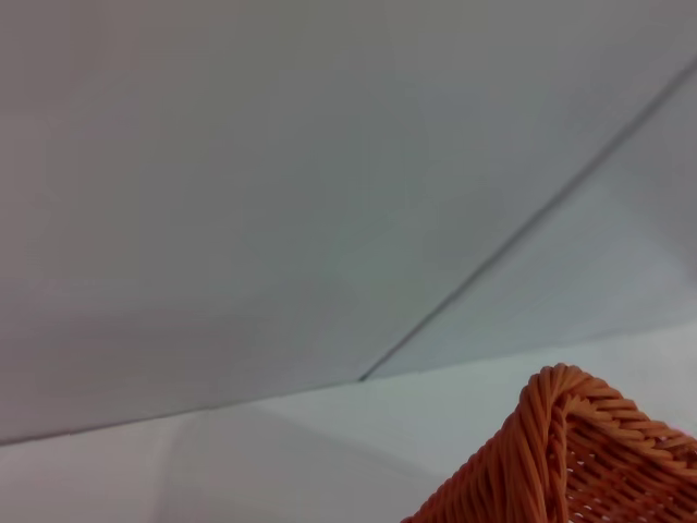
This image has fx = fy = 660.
Input: If I'm looking through this camera, how far away is pixel (223, 478)?
Output: 0.332 metres.
Input: What is the distance between the camera and pixel (576, 175)?
Output: 0.274 metres.
Input: Guess how far pixel (489, 87) is from the lens.
Output: 0.198 metres.
Input: Pixel (252, 338) or pixel (376, 472), which one's closer?
Output: Pixel (252, 338).
Input: What depth does the camera see pixel (273, 381) at?
Output: 0.357 metres.
Input: Between pixel (252, 338) and pixel (273, 381), what's the distance?
Output: 0.068 metres.
